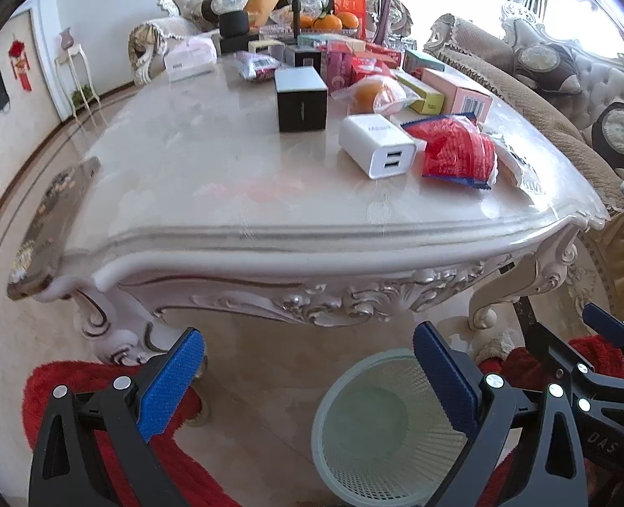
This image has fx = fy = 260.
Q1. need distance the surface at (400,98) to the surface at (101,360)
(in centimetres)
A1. 45.3 cm

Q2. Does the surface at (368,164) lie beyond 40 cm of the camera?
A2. No

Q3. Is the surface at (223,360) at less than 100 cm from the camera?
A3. Yes

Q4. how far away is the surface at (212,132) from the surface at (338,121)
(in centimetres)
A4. 11.2 cm

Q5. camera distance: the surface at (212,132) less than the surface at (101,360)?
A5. Yes

